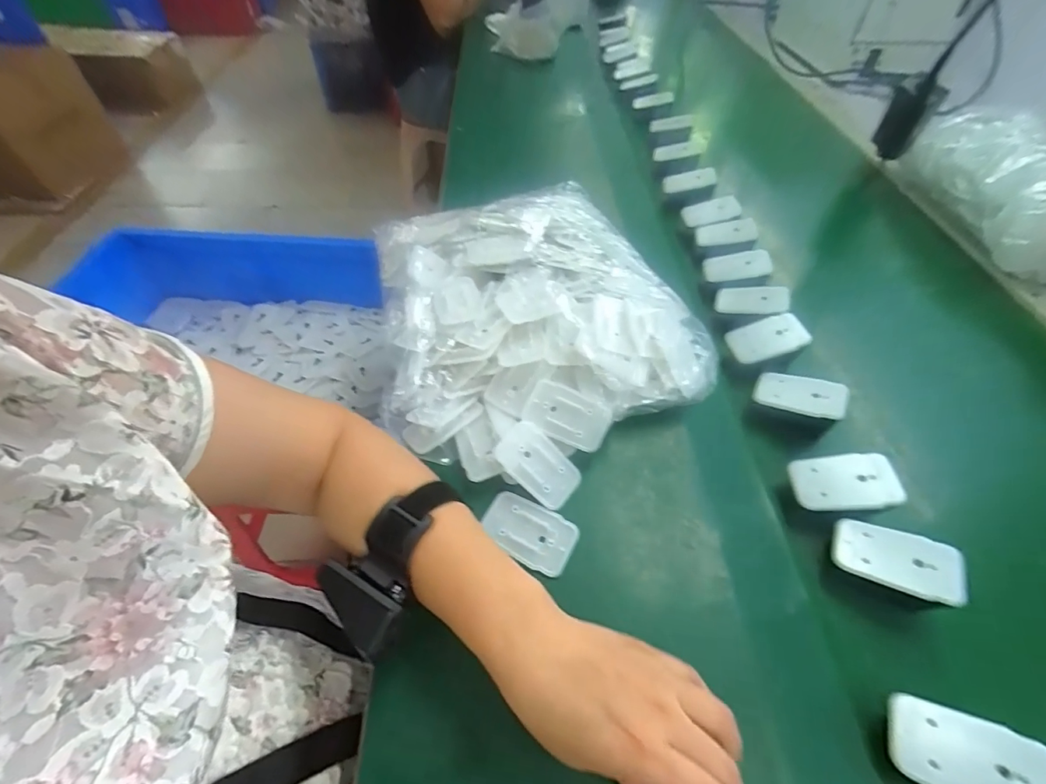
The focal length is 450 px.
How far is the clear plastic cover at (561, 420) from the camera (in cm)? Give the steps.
Endpoints: (528, 398), (606, 434)
Real size ≈ 7.1 cm
Apparent size = √((606 - 528)² + (434 - 398)²) = 86 px
Depth = focal length × real size / apparent size = 450 × 7.1 / 86 = 37.2 cm
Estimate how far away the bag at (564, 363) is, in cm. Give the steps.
Endpoints: (389, 345), (715, 348)
Real size ≈ 32.7 cm
Apparent size = √((715 - 389)² + (348 - 345)²) = 326 px
Depth = focal length × real size / apparent size = 450 × 32.7 / 326 = 45.1 cm
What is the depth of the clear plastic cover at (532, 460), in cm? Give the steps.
Endpoints: (504, 434), (570, 496)
Real size ≈ 7.3 cm
Apparent size = √((570 - 504)² + (496 - 434)²) = 91 px
Depth = focal length × real size / apparent size = 450 × 7.3 / 91 = 36.1 cm
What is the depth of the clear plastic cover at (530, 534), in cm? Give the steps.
Endpoints: (484, 513), (570, 556)
Real size ≈ 7.3 cm
Apparent size = √((570 - 484)² + (556 - 513)²) = 96 px
Depth = focal length × real size / apparent size = 450 × 7.3 / 96 = 34.2 cm
